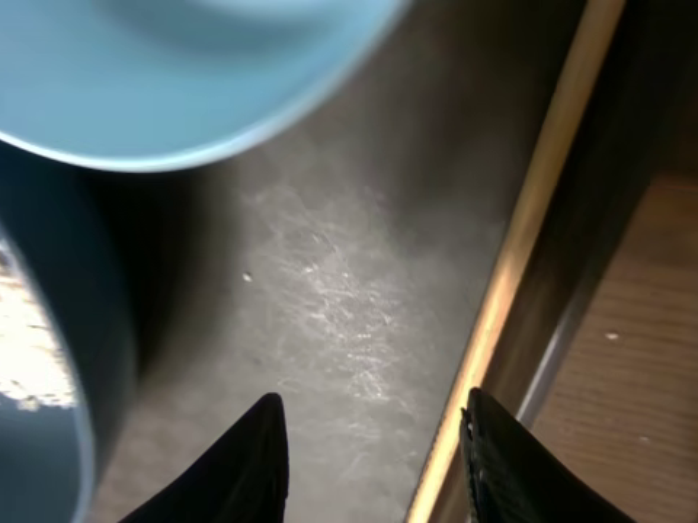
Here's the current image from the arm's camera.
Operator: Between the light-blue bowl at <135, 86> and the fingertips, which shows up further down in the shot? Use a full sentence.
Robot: The fingertips are further down in the shot.
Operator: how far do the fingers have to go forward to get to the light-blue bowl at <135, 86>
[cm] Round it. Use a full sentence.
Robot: To be level with the light-blue bowl at <135, 86>, the gripper must still advance 3 centimeters.
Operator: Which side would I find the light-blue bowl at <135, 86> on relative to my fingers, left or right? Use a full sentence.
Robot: With respect to the fingers, the light-blue bowl at <135, 86> is located on the left.
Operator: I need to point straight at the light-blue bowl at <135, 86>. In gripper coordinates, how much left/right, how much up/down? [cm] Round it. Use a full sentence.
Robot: The alignment correction needed for the light-blue bowl at <135, 86> in the gripper's frame is 5 centimeters left and 6 centimeters up.
